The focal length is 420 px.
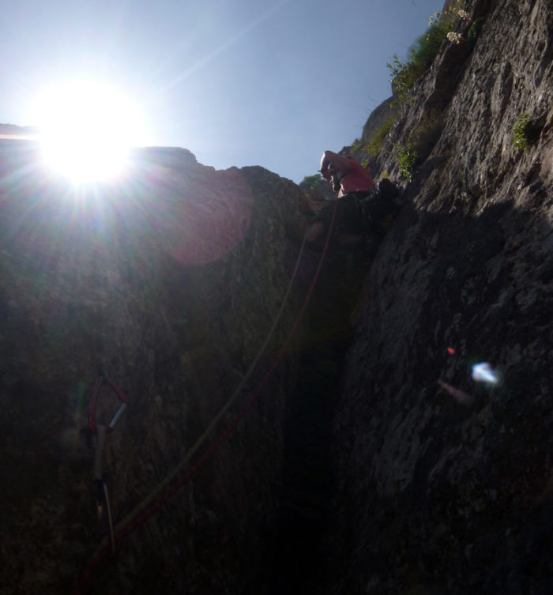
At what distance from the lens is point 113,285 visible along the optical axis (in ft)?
11.1

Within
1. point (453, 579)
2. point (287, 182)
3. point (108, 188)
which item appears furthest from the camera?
point (287, 182)

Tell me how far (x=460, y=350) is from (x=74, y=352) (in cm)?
256

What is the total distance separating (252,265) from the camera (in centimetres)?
539

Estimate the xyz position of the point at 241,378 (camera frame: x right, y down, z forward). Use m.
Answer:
(-0.35, 0.82, 4.25)

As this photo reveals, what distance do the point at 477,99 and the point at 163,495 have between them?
5090 mm

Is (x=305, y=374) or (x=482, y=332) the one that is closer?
(x=482, y=332)

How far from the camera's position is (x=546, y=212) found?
2.56 metres

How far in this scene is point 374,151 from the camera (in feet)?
36.1

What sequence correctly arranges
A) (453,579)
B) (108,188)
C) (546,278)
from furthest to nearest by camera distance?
1. (108,188)
2. (546,278)
3. (453,579)

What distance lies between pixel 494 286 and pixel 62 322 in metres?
2.88

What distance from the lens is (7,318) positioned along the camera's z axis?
2.59 m

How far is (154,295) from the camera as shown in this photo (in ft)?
12.4

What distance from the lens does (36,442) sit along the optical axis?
7.73 ft

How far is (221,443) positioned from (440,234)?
2861 millimetres

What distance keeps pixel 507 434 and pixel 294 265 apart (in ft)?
14.7

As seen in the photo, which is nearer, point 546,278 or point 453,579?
point 453,579

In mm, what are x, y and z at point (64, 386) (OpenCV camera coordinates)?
(-1315, 553, 2621)

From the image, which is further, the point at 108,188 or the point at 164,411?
the point at 108,188

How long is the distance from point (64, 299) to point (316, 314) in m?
3.71

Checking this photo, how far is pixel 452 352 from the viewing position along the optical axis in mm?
2916

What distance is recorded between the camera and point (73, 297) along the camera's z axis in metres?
3.03

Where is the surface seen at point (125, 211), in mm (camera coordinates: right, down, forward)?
(-1466, -835, 4098)
